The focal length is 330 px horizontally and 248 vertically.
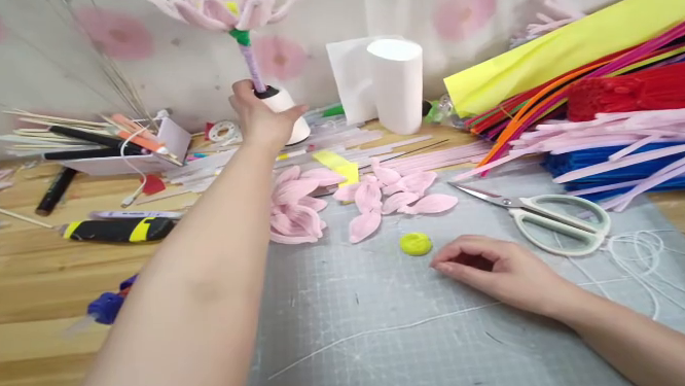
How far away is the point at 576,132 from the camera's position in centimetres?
31.9

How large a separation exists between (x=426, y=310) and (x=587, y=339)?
0.420 ft

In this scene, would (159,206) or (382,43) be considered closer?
(382,43)

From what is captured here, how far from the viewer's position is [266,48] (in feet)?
1.340

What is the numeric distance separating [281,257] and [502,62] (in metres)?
0.416

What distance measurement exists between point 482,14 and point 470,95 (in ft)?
0.397

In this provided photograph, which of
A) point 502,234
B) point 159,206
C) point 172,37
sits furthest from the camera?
point 159,206

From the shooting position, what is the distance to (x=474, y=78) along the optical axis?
0.407m

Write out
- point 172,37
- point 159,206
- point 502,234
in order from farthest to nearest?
point 159,206
point 172,37
point 502,234

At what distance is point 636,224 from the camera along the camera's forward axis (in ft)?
1.062

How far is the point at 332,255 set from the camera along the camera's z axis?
14.37 inches

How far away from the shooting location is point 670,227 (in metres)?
0.319

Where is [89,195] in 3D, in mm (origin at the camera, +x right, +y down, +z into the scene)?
(-378, 3, 517)

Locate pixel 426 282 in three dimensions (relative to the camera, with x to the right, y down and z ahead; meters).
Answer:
(0.086, 0.120, 0.328)

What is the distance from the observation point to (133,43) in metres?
0.391

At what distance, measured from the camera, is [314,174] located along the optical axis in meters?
0.423

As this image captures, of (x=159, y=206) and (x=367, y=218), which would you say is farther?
(x=159, y=206)

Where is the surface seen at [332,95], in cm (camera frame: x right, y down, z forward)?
(-1.4, -19.8, 49.4)

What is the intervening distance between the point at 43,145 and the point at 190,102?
0.699 feet

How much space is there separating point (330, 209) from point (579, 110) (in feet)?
1.036

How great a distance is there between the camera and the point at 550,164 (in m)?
0.367

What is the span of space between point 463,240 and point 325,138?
0.904 ft
